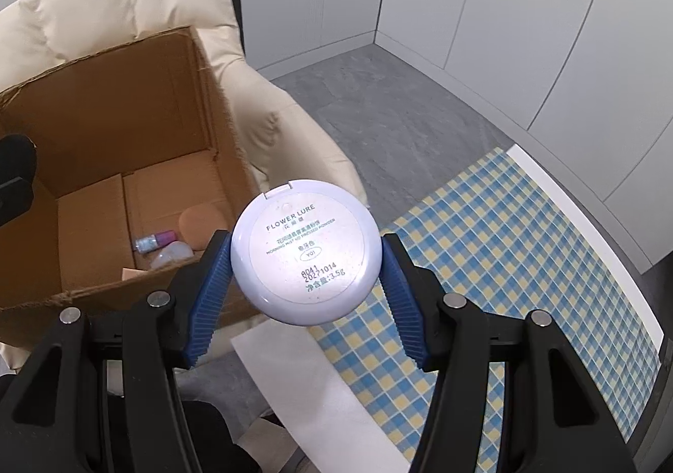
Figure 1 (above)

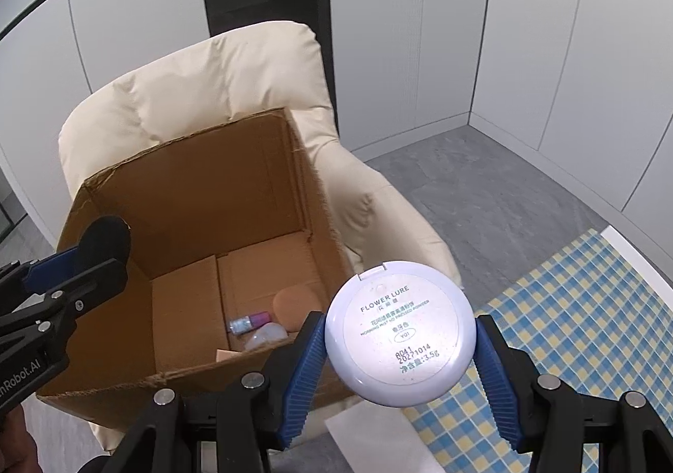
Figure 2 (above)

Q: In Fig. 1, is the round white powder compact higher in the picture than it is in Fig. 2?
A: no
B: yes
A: B
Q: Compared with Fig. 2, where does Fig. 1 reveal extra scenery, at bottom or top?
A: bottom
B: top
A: A
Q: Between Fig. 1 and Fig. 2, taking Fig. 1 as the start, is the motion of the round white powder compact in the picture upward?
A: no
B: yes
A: A
